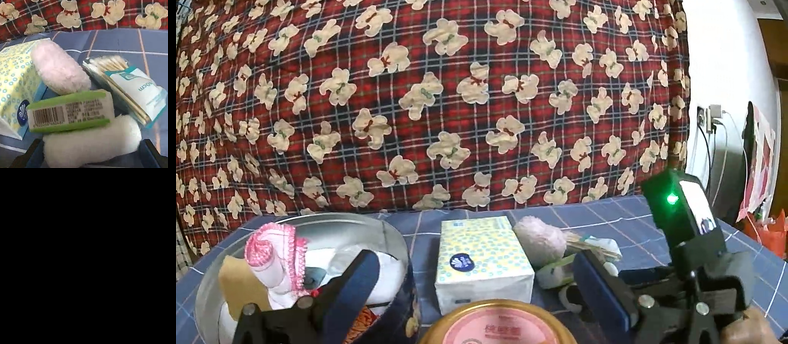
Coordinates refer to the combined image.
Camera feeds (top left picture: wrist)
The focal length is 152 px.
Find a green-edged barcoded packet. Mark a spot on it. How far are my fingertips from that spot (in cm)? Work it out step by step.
Where the fingertips would meet: at (92, 142), depth ≈ 12.9 cm
Green-edged barcoded packet: at (70, 113), depth ≈ 10.9 cm
Forward = object depth − fingertip depth = 10.9 − 12.9 = -2.0 cm
Right of the fingertips ≈ -1.6 cm
Down from the fingertips ≈ -2.7 cm
Straight-line distance = √(forward² + right² + down²) = √((-2.0)² + (-1.6)² + (-2.7)²) = 3.7 cm
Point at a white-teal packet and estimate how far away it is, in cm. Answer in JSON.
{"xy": [141, 89], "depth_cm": 11.7}
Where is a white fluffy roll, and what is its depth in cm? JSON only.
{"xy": [92, 145], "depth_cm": 11.0}
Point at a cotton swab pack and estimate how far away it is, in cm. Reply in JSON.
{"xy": [114, 72], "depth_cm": 14.3}
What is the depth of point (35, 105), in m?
0.115
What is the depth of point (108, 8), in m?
0.278
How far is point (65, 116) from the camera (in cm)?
10.9
